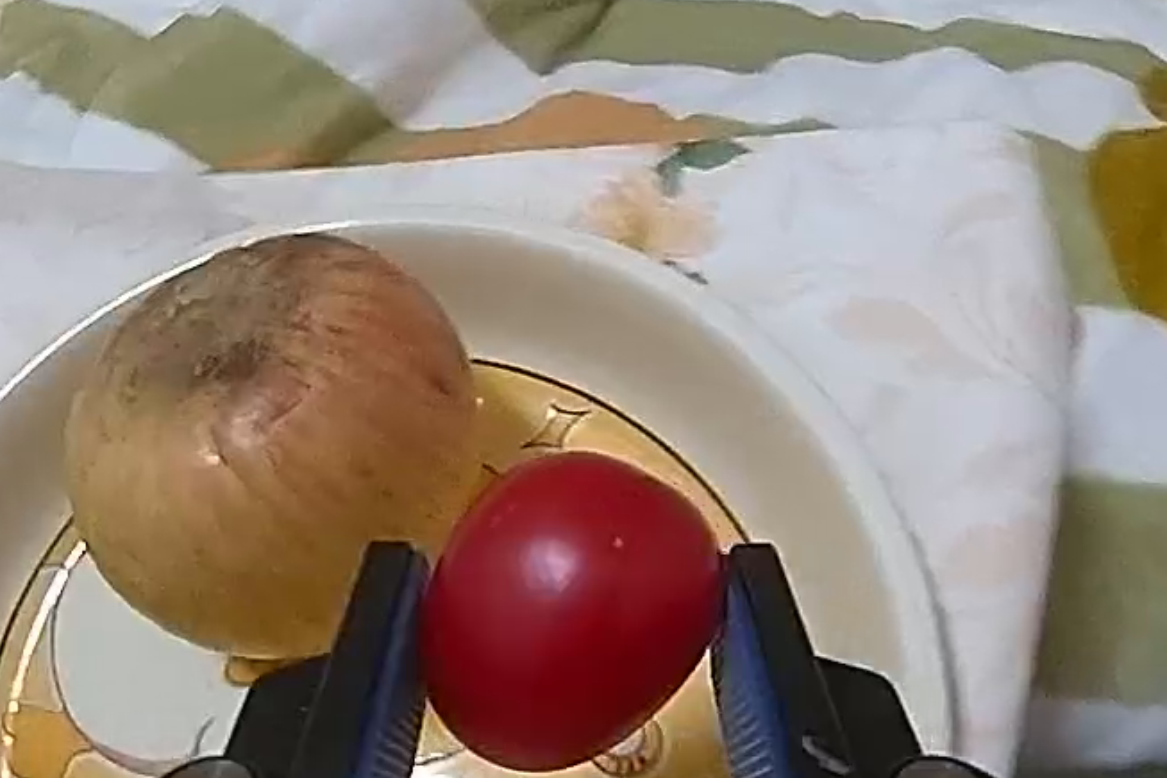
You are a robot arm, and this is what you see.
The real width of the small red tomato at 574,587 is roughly 2.8 cm.
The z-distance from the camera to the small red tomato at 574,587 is 10.6 cm.
